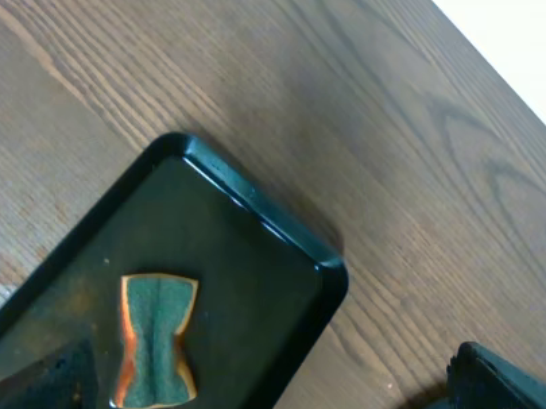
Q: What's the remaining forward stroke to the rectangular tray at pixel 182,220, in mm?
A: 243 mm
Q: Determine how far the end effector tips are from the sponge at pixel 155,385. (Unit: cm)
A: 24 cm
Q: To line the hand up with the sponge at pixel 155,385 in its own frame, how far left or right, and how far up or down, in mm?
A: 82 mm left, 171 mm down
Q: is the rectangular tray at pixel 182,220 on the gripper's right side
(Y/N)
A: N
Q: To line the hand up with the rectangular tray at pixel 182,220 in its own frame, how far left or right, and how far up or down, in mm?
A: 74 mm left, 93 mm down
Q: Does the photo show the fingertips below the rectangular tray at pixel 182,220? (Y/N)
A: Y
